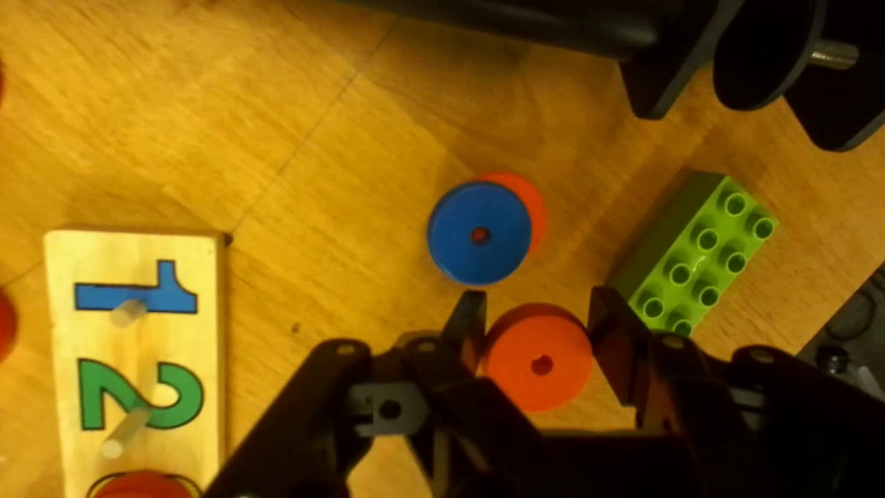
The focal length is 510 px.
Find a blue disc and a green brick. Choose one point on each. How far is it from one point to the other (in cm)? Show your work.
Blue disc: pixel (476, 232), depth ≈ 17.6 cm
Green brick: pixel (691, 262), depth ≈ 19.0 cm
Offset in the image plane ≈ 8.2 cm
Depth offset = 19.0 - 17.6 = 1.4 cm
Total distance = √(offset in the image plane² + depth offset²) = √(8.2² + 1.4²) = 8.3 cm
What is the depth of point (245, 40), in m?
0.17
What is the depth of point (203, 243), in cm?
17.3
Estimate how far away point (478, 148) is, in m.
0.19
